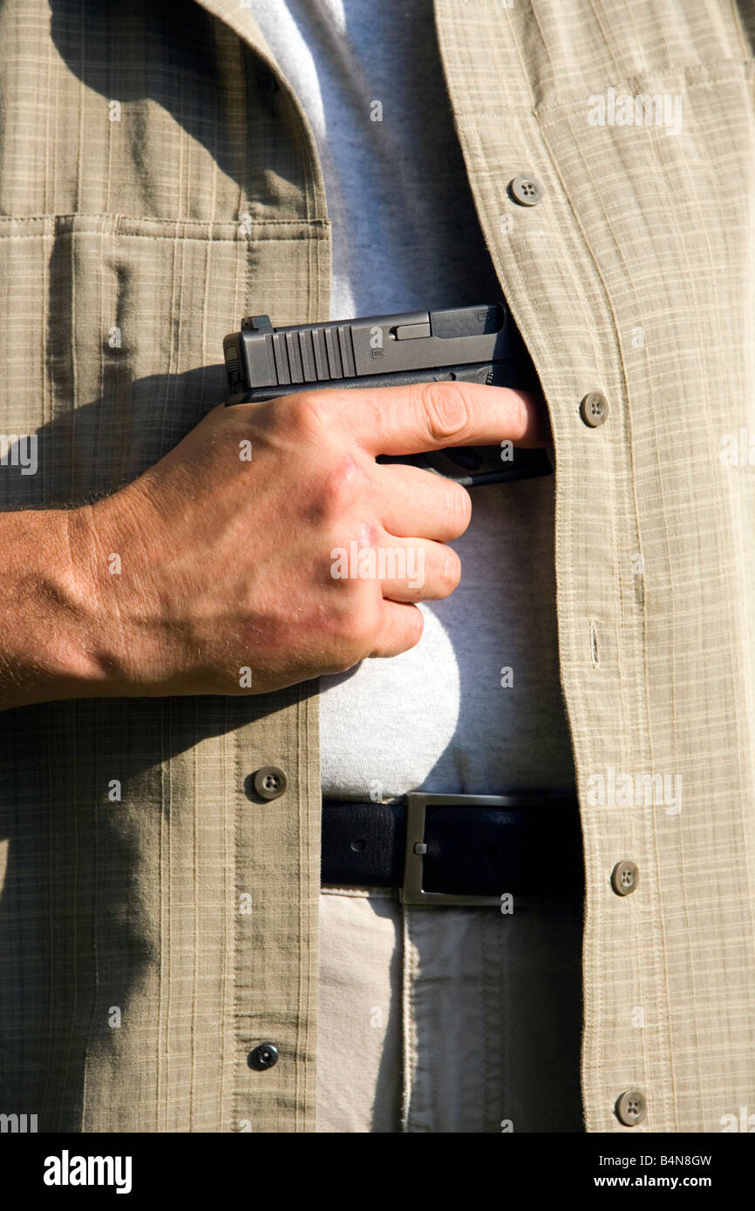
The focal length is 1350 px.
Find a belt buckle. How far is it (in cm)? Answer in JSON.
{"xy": [422, 848], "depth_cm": 60.0}
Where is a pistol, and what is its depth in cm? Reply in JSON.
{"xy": [395, 366], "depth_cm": 61.1}
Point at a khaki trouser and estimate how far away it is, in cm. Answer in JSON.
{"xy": [447, 1016], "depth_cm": 61.1}
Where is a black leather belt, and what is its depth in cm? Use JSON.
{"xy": [457, 847], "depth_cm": 60.2}
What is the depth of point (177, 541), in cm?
56.8
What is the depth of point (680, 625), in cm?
62.1
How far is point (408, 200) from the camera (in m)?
0.656
